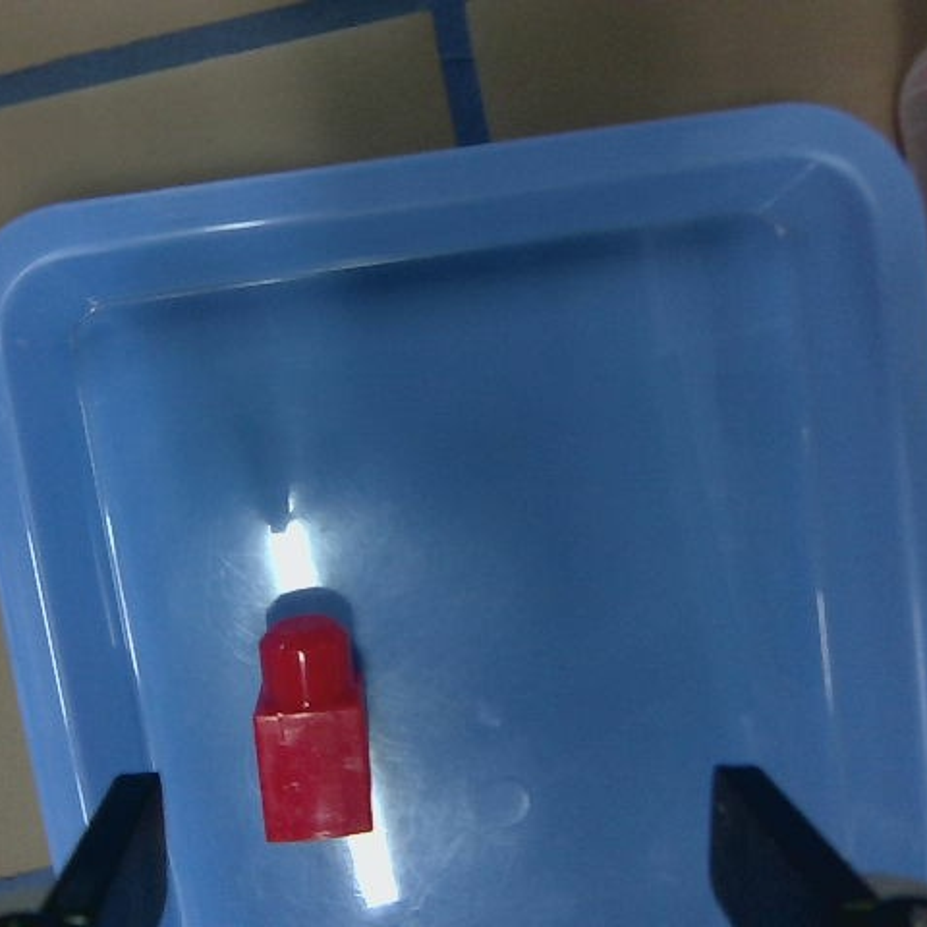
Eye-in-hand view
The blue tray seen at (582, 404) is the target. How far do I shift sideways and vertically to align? right 53 mm and up 63 mm
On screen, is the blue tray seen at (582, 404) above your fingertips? yes
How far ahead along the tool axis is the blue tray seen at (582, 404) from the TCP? about 117 mm
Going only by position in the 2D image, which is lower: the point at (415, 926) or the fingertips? the point at (415, 926)
